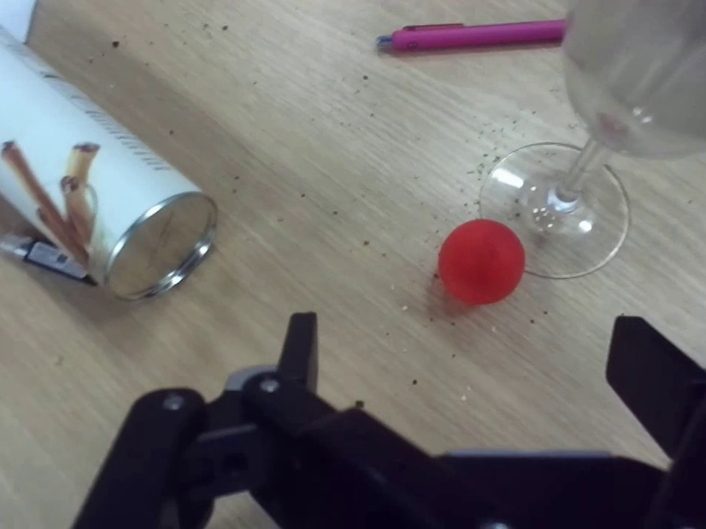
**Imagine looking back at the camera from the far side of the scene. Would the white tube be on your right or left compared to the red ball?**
Right

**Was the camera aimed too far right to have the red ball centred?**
No

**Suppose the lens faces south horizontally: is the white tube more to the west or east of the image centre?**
East

